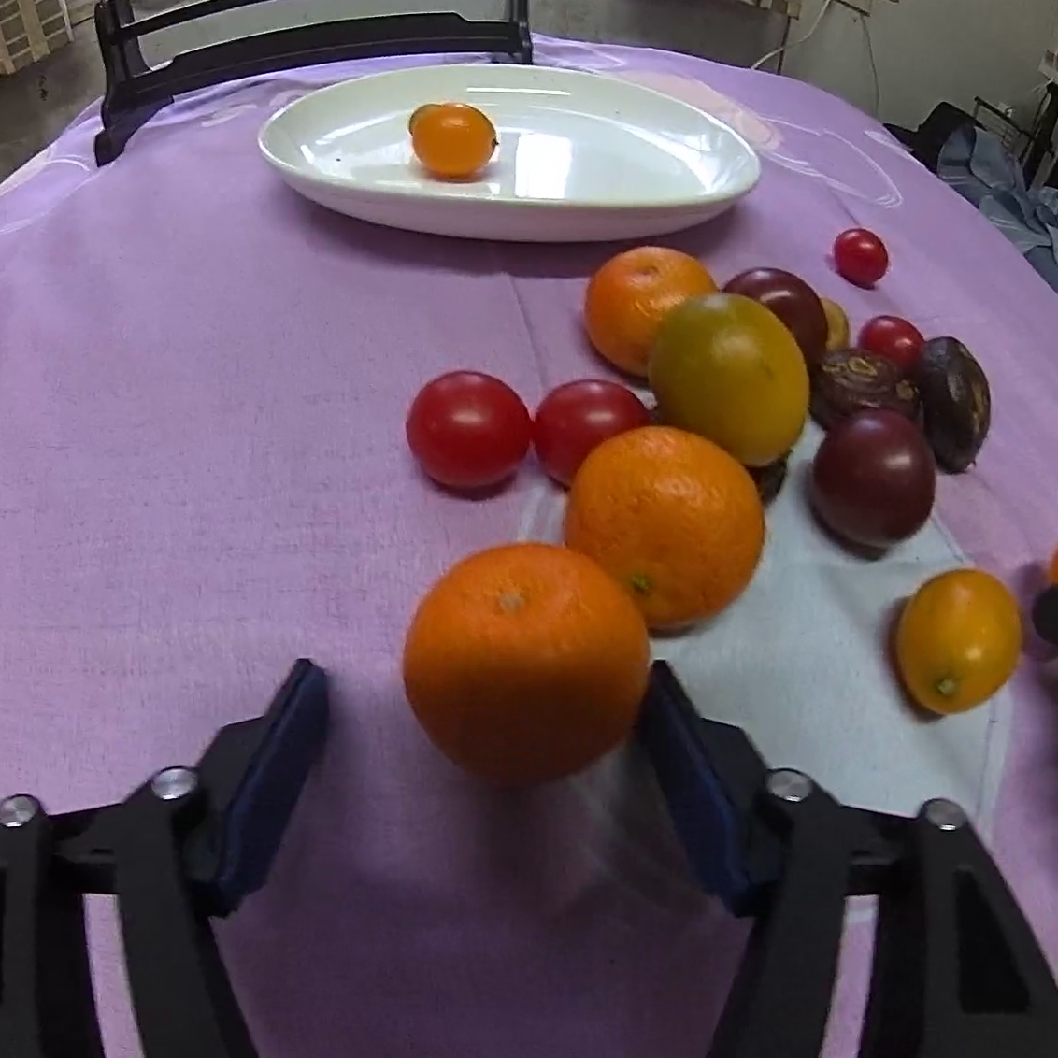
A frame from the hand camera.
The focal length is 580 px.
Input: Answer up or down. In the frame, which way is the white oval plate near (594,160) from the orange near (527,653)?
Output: up
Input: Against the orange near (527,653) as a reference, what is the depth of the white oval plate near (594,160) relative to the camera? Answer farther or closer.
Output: farther
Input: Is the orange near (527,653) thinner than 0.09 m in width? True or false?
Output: True
